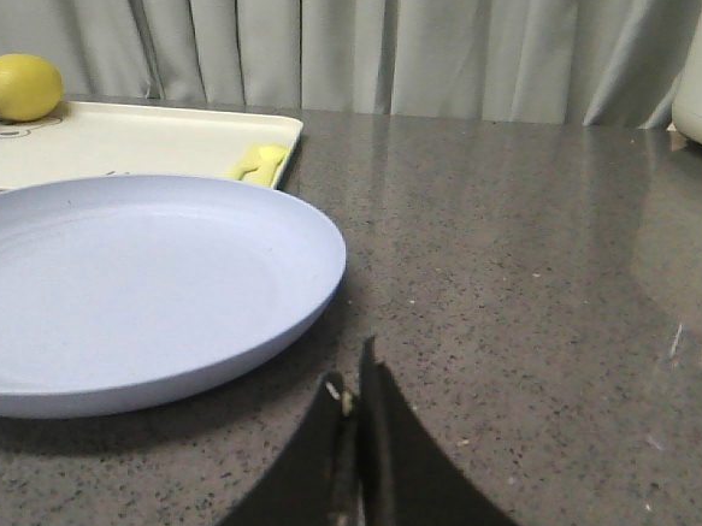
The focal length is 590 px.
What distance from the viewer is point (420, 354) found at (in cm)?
28.2

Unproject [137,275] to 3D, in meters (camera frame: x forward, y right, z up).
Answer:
(0.335, -0.120, -0.007)

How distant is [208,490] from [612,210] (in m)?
0.387

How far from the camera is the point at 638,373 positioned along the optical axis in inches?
10.97

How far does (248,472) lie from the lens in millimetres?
213

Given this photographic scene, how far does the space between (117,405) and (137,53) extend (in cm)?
61.3

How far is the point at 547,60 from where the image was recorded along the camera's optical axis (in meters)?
0.678

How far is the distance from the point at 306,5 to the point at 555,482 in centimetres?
61.1

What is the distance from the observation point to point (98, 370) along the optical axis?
0.842 feet

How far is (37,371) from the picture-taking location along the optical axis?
10.01 inches

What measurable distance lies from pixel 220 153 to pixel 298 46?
0.241m

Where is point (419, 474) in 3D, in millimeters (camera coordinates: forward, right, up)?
(77, 9, -27)

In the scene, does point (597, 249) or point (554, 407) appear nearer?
point (554, 407)

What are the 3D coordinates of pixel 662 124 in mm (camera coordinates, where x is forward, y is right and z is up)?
(728, 379, 169)

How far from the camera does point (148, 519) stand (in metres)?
0.194

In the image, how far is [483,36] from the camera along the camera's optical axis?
2.232 feet

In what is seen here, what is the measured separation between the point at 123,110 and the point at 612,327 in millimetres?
538

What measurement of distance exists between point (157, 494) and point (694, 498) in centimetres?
18.7

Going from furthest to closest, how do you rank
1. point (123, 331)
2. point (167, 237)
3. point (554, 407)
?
point (167, 237), point (123, 331), point (554, 407)

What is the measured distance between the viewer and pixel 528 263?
37.6 centimetres

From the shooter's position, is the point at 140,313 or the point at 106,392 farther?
the point at 140,313

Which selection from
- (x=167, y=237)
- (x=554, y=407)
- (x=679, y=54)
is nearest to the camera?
(x=554, y=407)

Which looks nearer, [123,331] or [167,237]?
[123,331]
